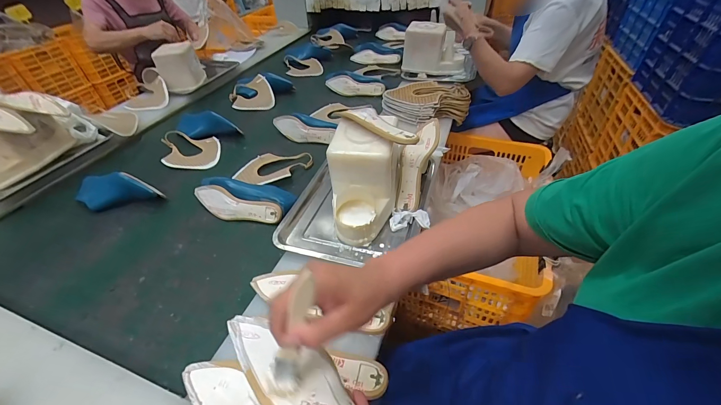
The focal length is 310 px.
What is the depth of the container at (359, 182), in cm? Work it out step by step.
Endpoints: (366, 128), (354, 246)
True size ~ 24.6 cm
Apparent size = sqrt((366 - 354)**2 + (246 - 128)**2) = 119 px
Distance from the camera = focal length * true size / apparent size = 310 * 24.6 / 119 = 64.1 cm
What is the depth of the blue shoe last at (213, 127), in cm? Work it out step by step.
Endpoints: (176, 130), (233, 123)
True size ~ 20.8 cm
Apparent size = sqrt((233 - 176)**2 + (130 - 123)**2) = 57 px
Distance from the camera = focal length * true size / apparent size = 310 * 20.8 / 57 = 113.1 cm
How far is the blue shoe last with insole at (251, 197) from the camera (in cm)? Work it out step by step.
Endpoints: (194, 191), (290, 208)
True size ~ 25.5 cm
Apparent size = sqrt((290 - 194)**2 + (208 - 191)**2) = 97 px
Distance from the camera = focal length * true size / apparent size = 310 * 25.5 / 97 = 81.5 cm
